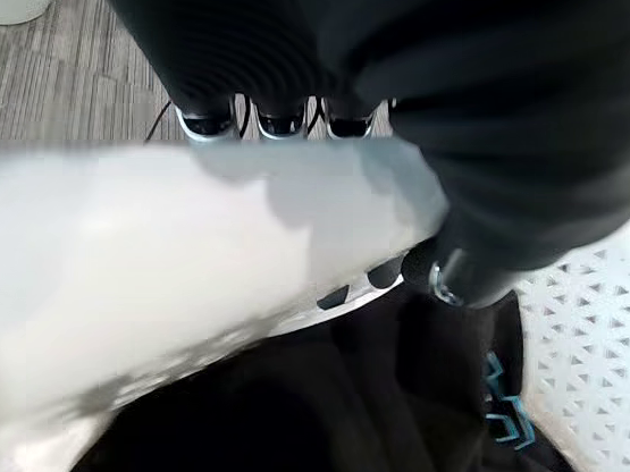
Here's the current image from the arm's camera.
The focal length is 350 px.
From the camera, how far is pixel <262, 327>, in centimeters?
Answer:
Roughly 7 cm from the viewpoint.
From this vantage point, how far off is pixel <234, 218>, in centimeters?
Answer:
Roughly 6 cm from the viewpoint.
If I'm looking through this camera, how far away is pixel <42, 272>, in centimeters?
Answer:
Depth: 5 cm.
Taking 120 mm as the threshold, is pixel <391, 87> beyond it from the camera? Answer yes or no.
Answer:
no
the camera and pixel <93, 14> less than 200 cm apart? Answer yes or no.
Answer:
yes
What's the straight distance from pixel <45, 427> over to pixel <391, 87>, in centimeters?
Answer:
approx 10 cm
